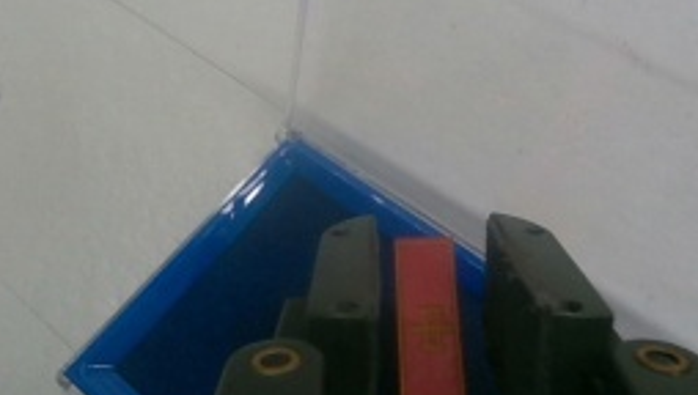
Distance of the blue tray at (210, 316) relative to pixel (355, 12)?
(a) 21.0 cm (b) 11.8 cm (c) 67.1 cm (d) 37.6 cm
(b) 11.8 cm

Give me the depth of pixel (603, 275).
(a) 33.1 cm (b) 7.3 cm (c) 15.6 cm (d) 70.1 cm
(c) 15.6 cm

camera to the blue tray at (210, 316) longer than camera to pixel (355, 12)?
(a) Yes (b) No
(b) No

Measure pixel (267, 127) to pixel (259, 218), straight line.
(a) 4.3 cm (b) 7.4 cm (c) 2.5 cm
(a) 4.3 cm

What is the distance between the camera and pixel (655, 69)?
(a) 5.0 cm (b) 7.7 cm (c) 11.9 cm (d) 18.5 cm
(d) 18.5 cm

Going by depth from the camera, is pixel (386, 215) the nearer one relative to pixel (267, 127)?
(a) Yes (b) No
(a) Yes

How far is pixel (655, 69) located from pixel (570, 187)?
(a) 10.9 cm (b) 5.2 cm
(b) 5.2 cm

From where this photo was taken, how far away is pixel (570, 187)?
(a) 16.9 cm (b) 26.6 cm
(a) 16.9 cm

